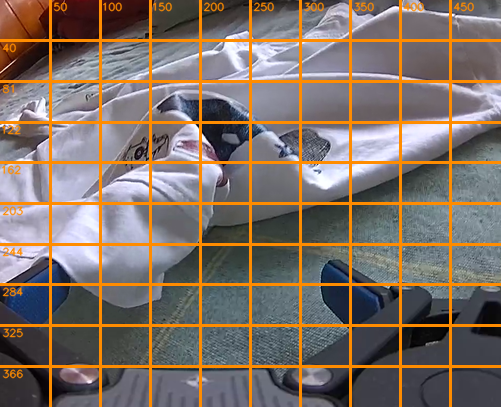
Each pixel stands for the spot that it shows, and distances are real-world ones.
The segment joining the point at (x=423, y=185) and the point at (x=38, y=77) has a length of one hundred thirteen centimetres.
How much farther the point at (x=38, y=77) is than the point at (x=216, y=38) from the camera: forty-two centimetres.
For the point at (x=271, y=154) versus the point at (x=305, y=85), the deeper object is the point at (x=305, y=85).
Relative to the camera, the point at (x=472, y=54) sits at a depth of twenty-four centimetres.
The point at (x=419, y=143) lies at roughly twenty-three centimetres from the camera.
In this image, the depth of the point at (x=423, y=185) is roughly twenty-one centimetres.
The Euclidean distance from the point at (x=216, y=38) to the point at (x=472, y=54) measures forty-three centimetres.
